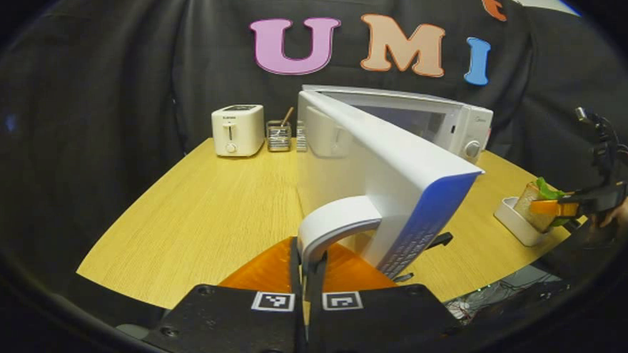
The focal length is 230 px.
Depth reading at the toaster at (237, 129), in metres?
0.584 m, roughly.
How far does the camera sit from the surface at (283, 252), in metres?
The depth is 0.121 m.
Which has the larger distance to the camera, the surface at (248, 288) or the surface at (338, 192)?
The surface at (338, 192), I'd say.
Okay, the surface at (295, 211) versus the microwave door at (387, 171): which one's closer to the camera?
The microwave door at (387, 171) is the nearer one.
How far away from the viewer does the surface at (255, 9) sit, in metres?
About 0.566 m.
